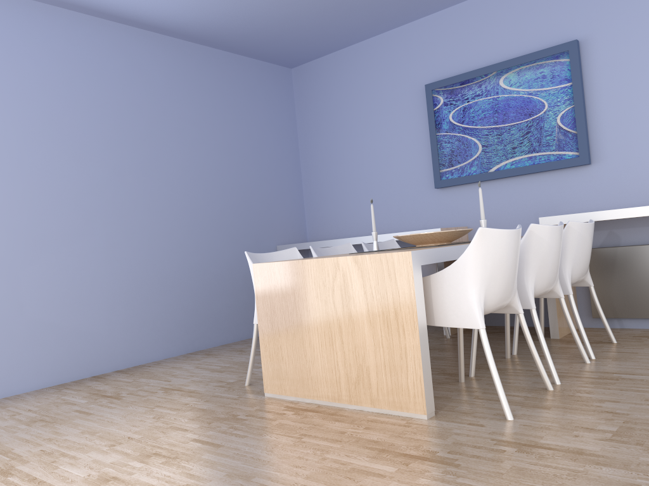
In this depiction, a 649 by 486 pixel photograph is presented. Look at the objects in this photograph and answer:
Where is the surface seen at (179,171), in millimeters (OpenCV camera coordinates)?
(-1234, -605, 4767)

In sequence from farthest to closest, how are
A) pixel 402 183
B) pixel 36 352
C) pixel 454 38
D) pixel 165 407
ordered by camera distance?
pixel 402 183 → pixel 454 38 → pixel 36 352 → pixel 165 407

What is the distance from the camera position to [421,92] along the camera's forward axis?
4958 mm

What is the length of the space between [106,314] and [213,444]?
2.22 m

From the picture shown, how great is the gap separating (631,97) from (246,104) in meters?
3.27

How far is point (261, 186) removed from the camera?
5.48 metres

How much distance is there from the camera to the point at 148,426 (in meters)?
2.67

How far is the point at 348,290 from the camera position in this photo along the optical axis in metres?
2.61

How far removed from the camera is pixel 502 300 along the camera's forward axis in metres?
2.51

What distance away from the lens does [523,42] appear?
4351mm

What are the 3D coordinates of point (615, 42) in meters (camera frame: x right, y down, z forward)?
(2.04, -1.41, 3.94)

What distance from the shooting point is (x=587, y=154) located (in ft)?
13.2

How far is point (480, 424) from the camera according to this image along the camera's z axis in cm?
226

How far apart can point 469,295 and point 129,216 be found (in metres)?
2.95

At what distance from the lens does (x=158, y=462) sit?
2161 millimetres

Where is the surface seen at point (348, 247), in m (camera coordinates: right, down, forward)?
(0.17, 0.03, 4.06)

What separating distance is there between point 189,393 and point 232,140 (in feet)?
8.86

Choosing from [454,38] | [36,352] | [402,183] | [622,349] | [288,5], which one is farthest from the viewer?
[402,183]

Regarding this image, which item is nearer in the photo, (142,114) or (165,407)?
(165,407)

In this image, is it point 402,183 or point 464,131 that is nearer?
point 464,131

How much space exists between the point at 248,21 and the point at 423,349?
338cm

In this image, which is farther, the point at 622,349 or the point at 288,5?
the point at 288,5

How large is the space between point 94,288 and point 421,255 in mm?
2712
